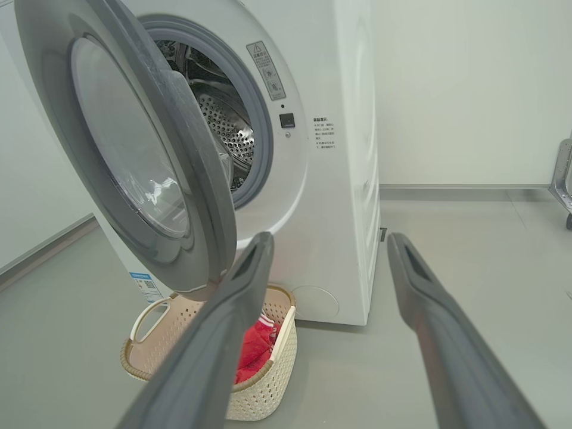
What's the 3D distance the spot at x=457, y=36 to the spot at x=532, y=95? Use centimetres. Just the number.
28.5

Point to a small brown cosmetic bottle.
can't see any small brown cosmetic bottle

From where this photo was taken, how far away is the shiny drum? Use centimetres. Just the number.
53.1

